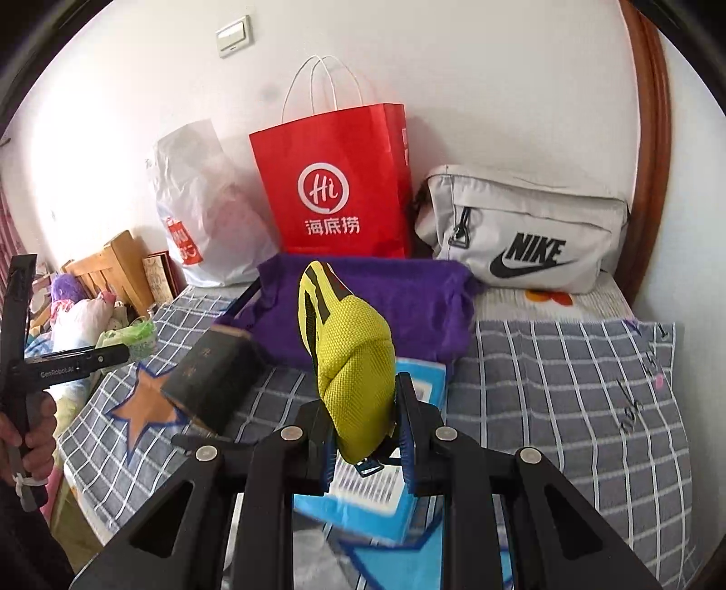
### Which one is closer to the lens, point (313,142) or the blue box located at (363,499), in this image?
That would be the blue box located at (363,499).

### How far is it from the dark book located at (213,372) over to the blue box located at (363,499)?
The distance is about 8.1 inches.

### camera to the grey Nike bag located at (522,232) distance pls
Roughly 13.3 inches from the viewpoint.

### What's farther from the viewpoint: the dark book located at (213,372) or point (334,225)?
Point (334,225) lies farther out.

### What distance is there between the grey Nike bag located at (522,232) and point (312,256)?
Roughly 13.6 inches in a straight line.

### Tell me the distance from the viewpoint to point (565,337).
Roughly 12.0 inches from the viewpoint.

### So how far away from us is point (492,230) in this picture?
Roughly 14.0 inches.

